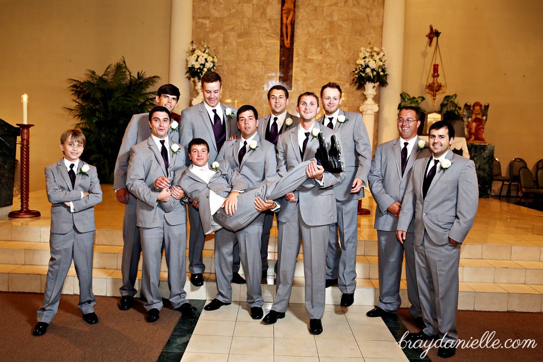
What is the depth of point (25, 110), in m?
5.508
